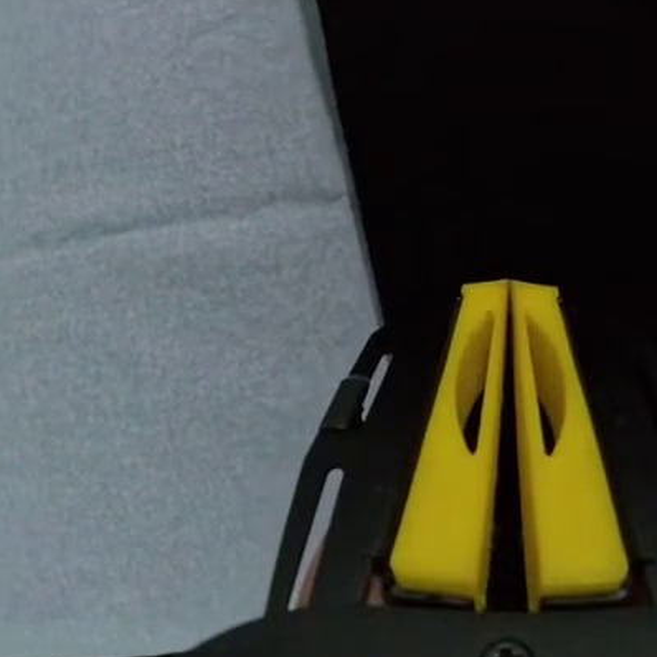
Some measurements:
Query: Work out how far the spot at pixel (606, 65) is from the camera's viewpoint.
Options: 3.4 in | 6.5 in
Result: 6.5 in
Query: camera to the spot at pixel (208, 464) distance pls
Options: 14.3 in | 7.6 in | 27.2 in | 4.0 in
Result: 7.6 in
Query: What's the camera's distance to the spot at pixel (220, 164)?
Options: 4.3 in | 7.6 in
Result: 7.6 in
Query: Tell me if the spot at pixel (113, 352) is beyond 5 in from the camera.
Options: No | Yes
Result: Yes
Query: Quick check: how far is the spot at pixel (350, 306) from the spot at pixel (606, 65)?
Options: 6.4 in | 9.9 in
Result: 6.4 in
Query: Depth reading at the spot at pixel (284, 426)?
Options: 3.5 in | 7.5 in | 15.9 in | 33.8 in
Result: 7.5 in
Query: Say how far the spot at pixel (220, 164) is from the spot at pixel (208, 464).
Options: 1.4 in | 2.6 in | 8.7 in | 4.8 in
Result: 4.8 in
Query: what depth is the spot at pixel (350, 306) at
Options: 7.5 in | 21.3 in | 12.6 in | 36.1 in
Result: 7.5 in
